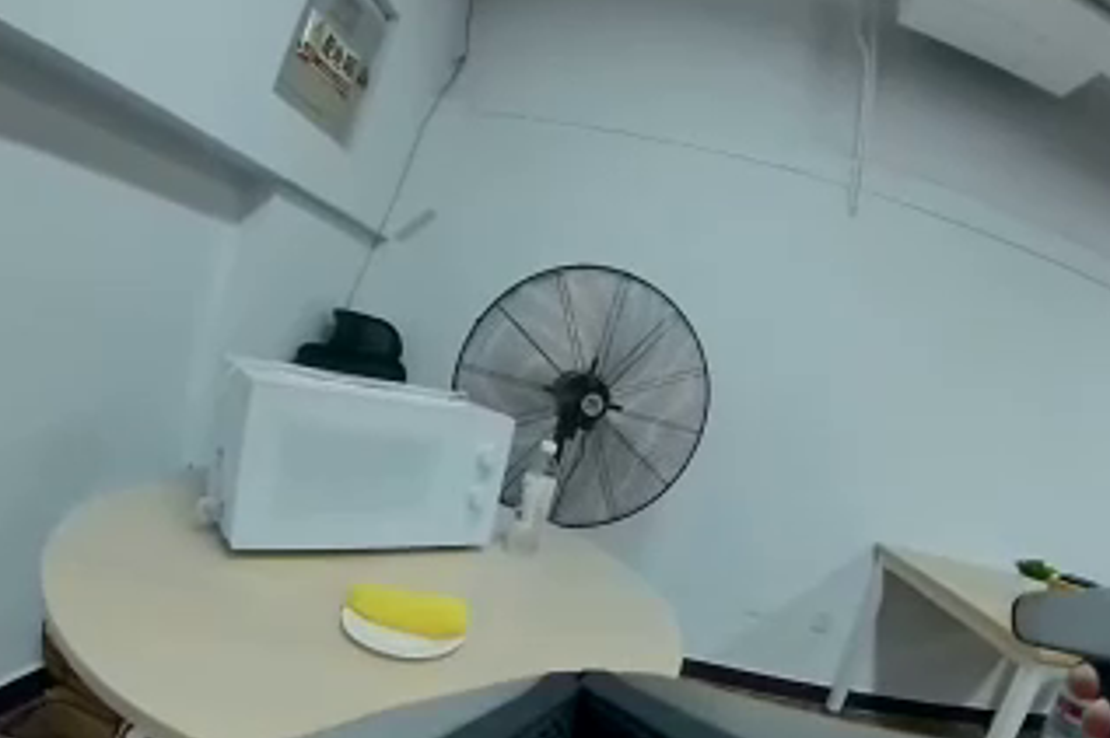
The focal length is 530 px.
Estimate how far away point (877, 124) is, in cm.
186.0
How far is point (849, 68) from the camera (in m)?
1.85
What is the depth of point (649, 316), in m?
1.57
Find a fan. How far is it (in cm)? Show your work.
Position in the image: (593, 358)
Endpoints: (537, 274), (640, 508)
Span in the image = √((640 - 537)² + (508 - 274)²) = 256 px
True span ≈ 78.1 cm
Depth = focal length × true span / span in the image = 530 × 78.1 / 256 = 161.7 cm
